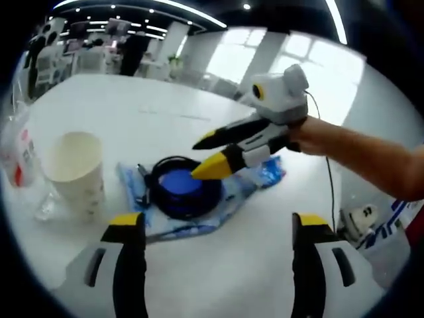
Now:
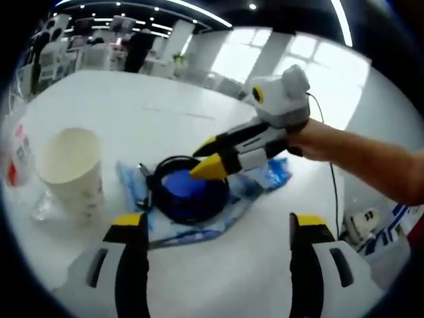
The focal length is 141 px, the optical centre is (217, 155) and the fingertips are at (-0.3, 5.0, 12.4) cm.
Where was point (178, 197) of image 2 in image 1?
[175, 194]
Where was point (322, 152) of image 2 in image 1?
[320, 147]
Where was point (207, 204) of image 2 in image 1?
[201, 200]
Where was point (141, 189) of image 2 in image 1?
[140, 187]
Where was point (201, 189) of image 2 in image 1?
[196, 188]
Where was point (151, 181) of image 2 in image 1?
[149, 180]
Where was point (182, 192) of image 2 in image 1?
[178, 190]
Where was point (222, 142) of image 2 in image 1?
[221, 136]
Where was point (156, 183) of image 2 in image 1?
[153, 182]
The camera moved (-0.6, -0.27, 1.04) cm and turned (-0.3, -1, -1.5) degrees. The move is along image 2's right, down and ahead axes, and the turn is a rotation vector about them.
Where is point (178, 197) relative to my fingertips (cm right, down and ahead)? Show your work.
In image 1: (175, 194)
Lens distortion: small
With the camera's turn undone = (175, 194) rotated by (0.3, 1, 1.5) degrees = (177, 192)
Parallax in y = 192 − 197 = -5 px, too small to triangulate
Depth by eye ≈ 15.6 cm
Right of the camera ≈ -4.6 cm
Down from the camera ≈ 4.9 cm
Offset = (right, down, depth) − fingertips = (-4.6, 4.9, 15.6) − (-0.3, 5.0, 12.4) = (-4.3, -0.1, 3.2) cm
Between the fingers? no
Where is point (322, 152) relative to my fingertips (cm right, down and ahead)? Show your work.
In image 1: (320, 147)
Lens distortion: too large to triangulate
Depth by eye ≈ 14.7 cm
Right of the camera ≈ 13.8 cm
Down from the camera ≈ -0.4 cm
Offset = (right, down, depth) − fingertips = (13.8, -0.4, 14.7) − (-0.3, 5.0, 12.4) = (14.1, -5.4, 2.3) cm
Between the fingers? no
